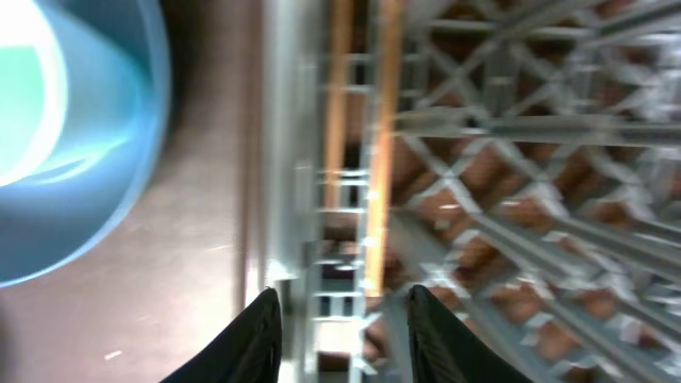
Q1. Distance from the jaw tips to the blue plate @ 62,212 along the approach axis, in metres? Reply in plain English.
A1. The forward offset of the blue plate @ 62,212 from the gripper's fingertips along the gripper's axis is 0.097 metres.

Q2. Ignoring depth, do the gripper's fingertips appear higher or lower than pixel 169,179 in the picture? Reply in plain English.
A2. The gripper's fingertips are lower in the picture.

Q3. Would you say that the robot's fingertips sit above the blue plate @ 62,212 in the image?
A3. No.

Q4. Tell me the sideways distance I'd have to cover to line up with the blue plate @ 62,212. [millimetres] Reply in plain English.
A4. The lateral offset of the blue plate @ 62,212 from the gripper fingertips is 155 millimetres left.

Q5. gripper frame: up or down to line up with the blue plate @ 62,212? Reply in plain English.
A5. In the end effector's frame, pointing straight at the blue plate @ 62,212 requires the gripper to move down.

